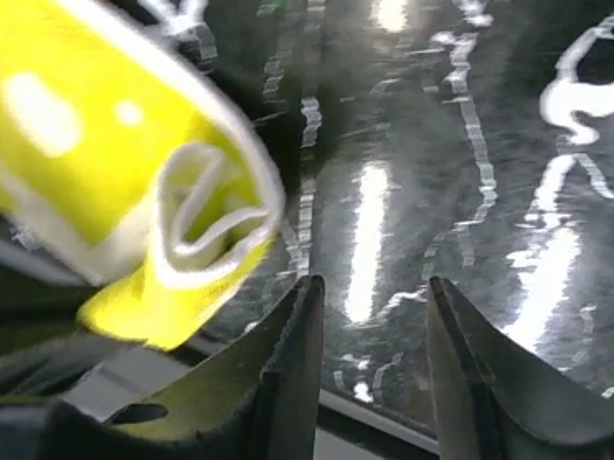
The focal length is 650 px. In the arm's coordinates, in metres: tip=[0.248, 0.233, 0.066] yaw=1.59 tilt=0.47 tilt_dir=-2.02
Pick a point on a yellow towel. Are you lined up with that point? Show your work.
Yellow towel: at (38, 101)
Going straight down, the gripper lands at: (455, 162)
Error right in the picture ≈ -0.156 m
Error up in the picture ≈ -0.006 m (as if seen from straight overhead; perspective puts the point's pixel above the landing spot)
Picture right, in the arm's axes = (cos(yaw), sin(yaw)) = (cos(1.59), sin(1.59)) = (-0.019, 1.000)
Picture up, in the arm's axes = (-sin(yaw), cos(yaw)) = (-1.000, -0.019)
Move = error right × picture right + error up × picture up = -0.156 × (-0.019, 1.000) + (-0.006) × (-1.000, -0.019) = (0.009, -0.156) m
New position = tip + move = (0.248, 0.233) + (0.009, -0.156) = (0.257, 0.077) m
Length of the move = √(0.009² + (-0.156)²) = 0.156 m
Lined up (within 0.02 m)? 0.156 ≥ 0.02, so no
